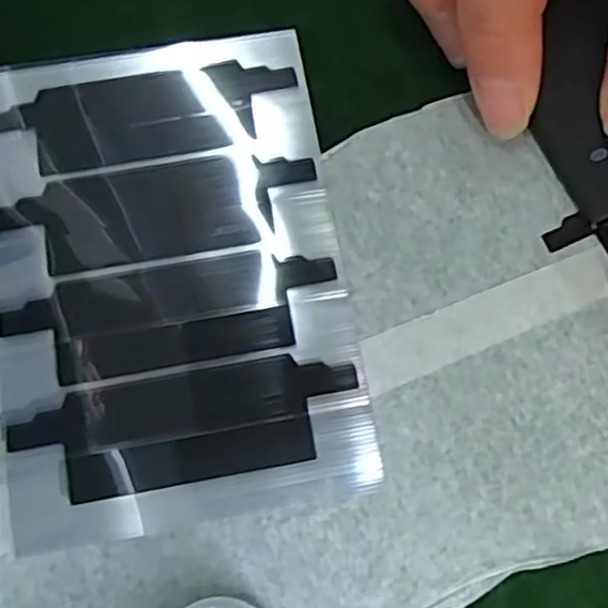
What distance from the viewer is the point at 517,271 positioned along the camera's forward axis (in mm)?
141

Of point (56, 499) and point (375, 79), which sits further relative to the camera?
point (375, 79)

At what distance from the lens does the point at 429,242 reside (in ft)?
0.469

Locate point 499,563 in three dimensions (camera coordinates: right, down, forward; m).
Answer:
(0.034, 0.045, 0.126)

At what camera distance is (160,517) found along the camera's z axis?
12.9 cm

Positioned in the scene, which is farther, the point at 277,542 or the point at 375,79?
the point at 375,79

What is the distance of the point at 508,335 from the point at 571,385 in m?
0.015

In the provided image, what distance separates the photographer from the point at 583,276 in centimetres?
14.1

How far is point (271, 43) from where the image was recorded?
15.3 centimetres

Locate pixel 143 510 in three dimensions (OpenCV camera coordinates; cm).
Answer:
(-2.8, 3.6, 12.9)

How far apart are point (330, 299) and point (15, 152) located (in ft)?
0.228

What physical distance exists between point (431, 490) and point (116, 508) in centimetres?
5.6

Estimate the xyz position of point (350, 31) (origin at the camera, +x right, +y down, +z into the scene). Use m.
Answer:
(0.010, -0.059, 0.157)

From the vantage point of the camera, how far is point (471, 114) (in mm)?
150

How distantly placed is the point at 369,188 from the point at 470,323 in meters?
0.034

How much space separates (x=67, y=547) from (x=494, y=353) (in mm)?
84

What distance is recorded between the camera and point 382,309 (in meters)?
0.139

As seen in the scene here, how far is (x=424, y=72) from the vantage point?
15.3cm

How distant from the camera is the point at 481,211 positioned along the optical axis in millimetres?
144

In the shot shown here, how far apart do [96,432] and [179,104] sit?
67mm
